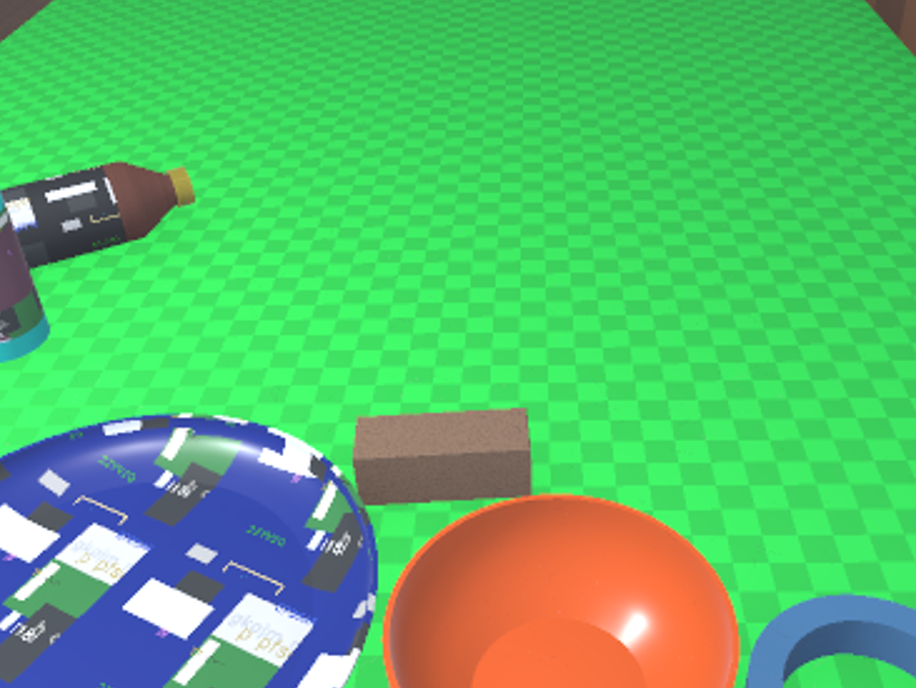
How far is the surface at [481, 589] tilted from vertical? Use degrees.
45°

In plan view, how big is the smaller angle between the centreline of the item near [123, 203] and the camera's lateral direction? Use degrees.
28°

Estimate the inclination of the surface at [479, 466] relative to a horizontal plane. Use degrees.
90°

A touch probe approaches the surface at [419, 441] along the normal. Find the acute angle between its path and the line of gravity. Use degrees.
1°

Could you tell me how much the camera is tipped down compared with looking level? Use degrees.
37°

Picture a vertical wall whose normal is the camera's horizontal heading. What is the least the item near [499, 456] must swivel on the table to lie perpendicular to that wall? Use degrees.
88°

